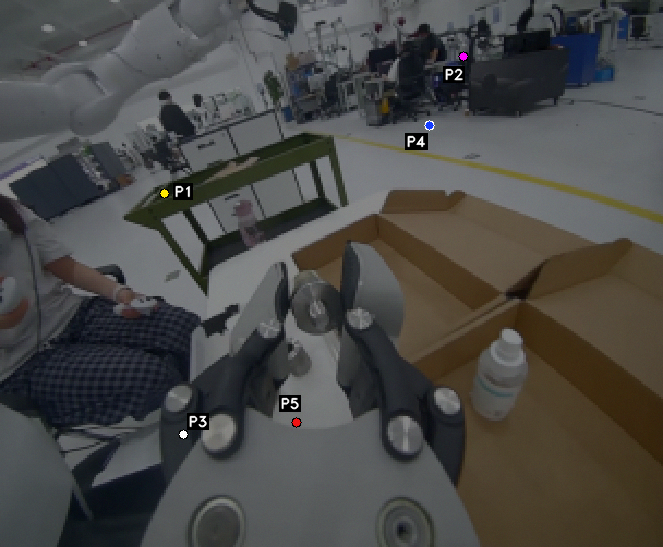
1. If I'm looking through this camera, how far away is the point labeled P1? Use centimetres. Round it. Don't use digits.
ninety-five centimetres
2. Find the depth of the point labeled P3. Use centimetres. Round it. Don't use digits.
six centimetres
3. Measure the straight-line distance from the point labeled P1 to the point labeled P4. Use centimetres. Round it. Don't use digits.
three hundred eighty-two centimetres
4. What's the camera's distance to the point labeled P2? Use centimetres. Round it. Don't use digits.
three hundred sixty-three centimetres
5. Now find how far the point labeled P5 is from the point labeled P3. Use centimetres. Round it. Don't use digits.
thirty-two centimetres
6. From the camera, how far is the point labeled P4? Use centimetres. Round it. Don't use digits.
three hundred fifty-one centimetres
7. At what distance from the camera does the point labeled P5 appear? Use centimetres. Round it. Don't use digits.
thirty-three centimetres
